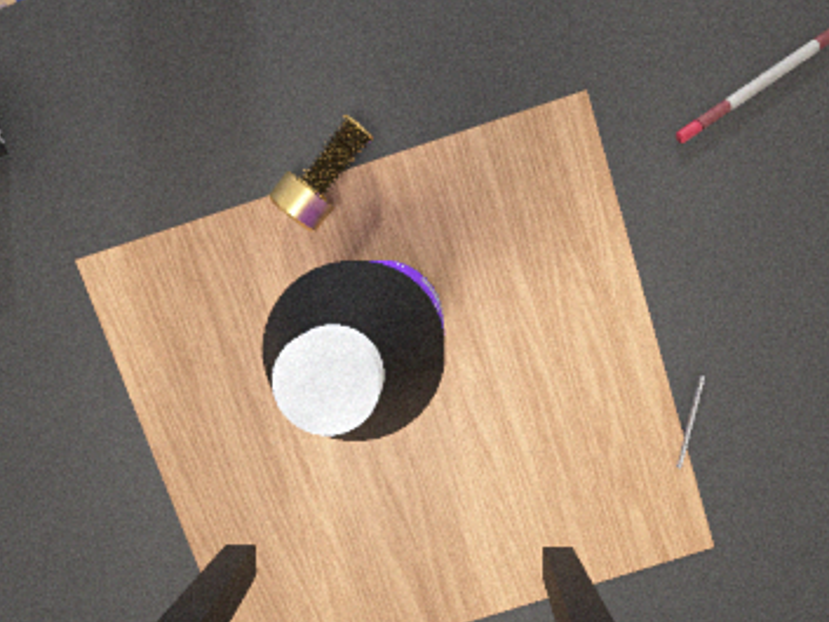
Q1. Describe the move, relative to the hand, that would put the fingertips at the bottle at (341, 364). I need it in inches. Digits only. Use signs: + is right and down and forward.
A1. [-0.7, -1.6, 1.3]

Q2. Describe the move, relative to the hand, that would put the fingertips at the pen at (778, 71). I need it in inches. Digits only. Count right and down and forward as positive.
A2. [7.6, -6.7, 8.5]

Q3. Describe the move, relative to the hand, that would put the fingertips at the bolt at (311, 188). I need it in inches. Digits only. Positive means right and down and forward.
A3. [-2.3, -4.2, 7.6]

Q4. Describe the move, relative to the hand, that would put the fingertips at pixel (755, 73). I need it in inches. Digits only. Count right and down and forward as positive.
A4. [7.2, -6.8, 8.8]

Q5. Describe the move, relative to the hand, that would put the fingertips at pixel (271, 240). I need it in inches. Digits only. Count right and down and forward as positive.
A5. [-3.5, -3.1, 8.6]

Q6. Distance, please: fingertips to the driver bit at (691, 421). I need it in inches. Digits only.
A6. 10.6

